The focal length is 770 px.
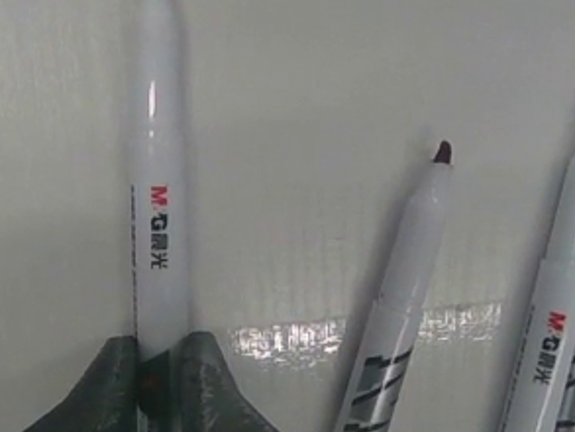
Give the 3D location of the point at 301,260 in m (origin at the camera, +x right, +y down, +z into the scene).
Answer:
(0.002, 0.008, 0.141)

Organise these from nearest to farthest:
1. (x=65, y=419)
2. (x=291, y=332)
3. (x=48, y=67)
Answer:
(x=65, y=419), (x=48, y=67), (x=291, y=332)

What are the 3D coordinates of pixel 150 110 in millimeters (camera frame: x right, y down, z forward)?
(-23, -18, 128)

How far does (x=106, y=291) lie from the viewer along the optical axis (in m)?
0.135

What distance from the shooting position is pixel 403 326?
0.142 meters

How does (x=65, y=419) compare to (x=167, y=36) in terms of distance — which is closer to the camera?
(x=65, y=419)

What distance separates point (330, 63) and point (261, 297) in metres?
0.044

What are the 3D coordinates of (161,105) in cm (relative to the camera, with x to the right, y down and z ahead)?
(-2.1, -1.9, 12.8)

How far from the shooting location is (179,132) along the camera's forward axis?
0.427ft

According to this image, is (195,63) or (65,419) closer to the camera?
(65,419)

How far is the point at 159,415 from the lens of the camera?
0.139m

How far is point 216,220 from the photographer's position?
0.136 m

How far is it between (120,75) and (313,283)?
5.1 cm

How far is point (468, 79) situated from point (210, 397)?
0.072 meters

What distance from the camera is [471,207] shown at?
146 millimetres

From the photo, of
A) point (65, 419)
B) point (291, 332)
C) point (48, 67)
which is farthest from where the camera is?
point (291, 332)

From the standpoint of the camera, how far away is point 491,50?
139mm

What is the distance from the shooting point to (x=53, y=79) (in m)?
0.124

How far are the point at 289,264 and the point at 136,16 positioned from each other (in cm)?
5.1

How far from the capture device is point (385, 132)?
5.44 inches

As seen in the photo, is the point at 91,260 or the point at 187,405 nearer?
the point at 187,405

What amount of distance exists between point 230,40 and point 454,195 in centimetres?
5.0

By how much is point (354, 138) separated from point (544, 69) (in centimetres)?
3.6
